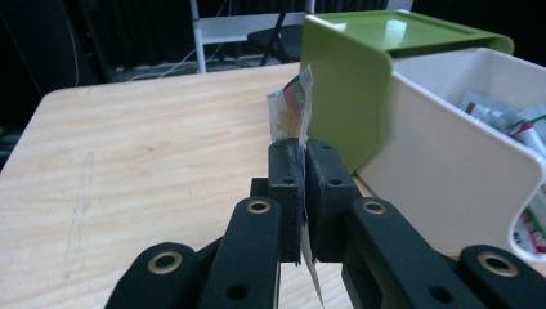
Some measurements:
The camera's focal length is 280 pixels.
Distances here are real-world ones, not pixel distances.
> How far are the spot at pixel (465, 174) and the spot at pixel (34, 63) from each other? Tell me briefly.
Approximately 1480 mm.
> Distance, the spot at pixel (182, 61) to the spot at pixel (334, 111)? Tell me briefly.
Around 1968 mm, point to point.
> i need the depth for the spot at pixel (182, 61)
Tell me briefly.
About 2001 mm from the camera.
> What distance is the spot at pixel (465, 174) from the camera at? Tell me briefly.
Close to 172 mm.
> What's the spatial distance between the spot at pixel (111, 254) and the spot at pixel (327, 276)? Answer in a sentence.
It comes to 164 mm.
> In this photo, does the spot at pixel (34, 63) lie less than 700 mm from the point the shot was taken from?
No.
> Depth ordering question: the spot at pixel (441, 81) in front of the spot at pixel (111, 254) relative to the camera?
No.
